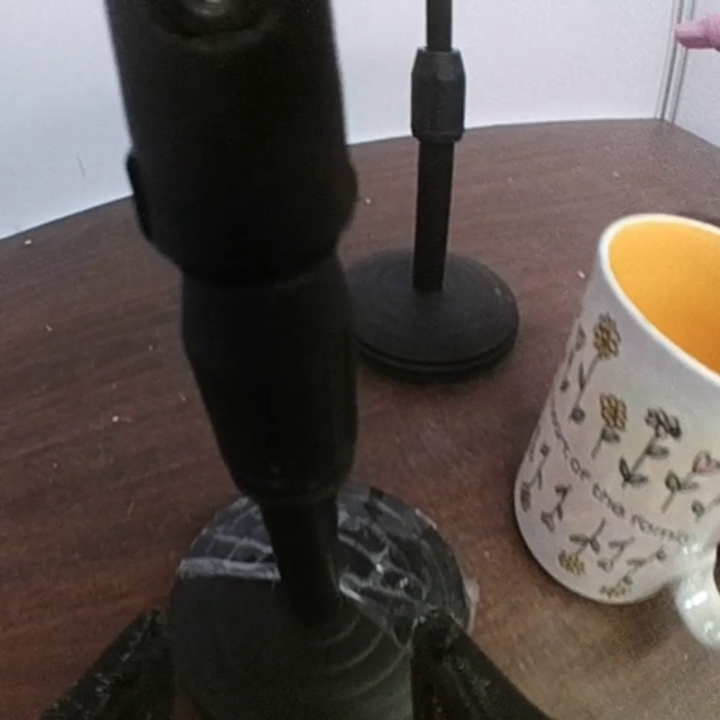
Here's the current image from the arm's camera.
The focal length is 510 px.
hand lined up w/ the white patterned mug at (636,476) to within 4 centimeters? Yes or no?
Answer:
no
